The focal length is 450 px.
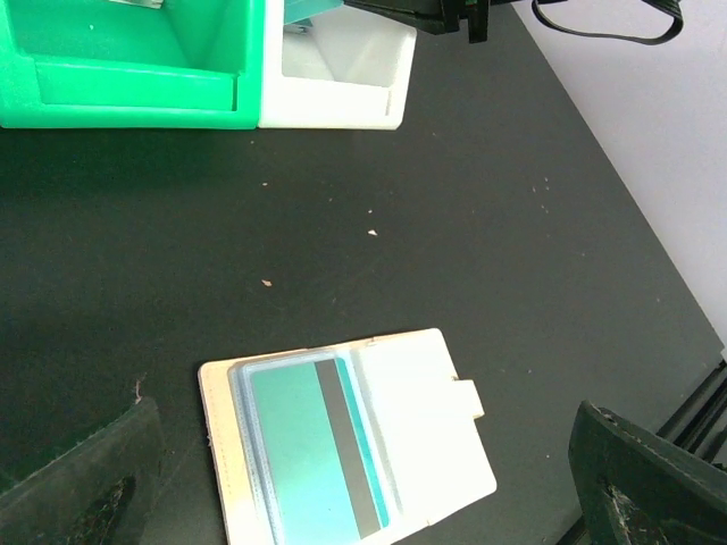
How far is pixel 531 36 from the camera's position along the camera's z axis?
69.8 centimetres

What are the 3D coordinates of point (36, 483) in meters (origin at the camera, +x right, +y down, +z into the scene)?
(-0.046, 0.029, 0.061)

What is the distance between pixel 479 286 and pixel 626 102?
529mm

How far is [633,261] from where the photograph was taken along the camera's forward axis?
0.533m

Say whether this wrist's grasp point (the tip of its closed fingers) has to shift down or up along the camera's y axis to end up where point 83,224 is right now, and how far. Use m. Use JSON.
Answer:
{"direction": "up", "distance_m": 0.057}

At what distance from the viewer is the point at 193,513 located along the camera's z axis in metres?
0.181

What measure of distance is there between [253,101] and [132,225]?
0.094m

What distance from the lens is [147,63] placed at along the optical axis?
0.263 metres

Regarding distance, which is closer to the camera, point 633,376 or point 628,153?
point 633,376

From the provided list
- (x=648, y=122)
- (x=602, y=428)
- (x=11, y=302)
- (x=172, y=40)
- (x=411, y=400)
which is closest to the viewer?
(x=602, y=428)

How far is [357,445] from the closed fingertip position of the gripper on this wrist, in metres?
0.139

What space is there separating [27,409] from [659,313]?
578 millimetres

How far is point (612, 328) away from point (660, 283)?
0.573ft

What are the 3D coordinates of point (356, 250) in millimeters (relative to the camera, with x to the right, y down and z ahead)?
(-6, -17, 294)

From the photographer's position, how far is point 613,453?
7.8cm

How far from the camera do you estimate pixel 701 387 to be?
0.485 m

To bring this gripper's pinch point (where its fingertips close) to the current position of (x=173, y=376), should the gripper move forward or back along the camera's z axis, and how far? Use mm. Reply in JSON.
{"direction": "forward", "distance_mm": 104}

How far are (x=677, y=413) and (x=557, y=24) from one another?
63.5cm

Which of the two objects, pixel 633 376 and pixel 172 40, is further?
pixel 633 376

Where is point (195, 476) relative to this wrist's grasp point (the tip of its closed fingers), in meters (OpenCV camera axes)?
(-0.072, 0.052, 0.092)

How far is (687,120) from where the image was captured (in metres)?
0.623

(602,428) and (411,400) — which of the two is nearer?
(602,428)

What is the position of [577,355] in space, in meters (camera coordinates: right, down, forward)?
(0.183, 0.069, 0.381)

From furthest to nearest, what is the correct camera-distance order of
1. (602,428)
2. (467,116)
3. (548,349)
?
(467,116), (548,349), (602,428)

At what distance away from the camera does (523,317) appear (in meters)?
0.362

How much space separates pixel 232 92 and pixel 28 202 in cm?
11.1

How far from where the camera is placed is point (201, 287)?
225 millimetres
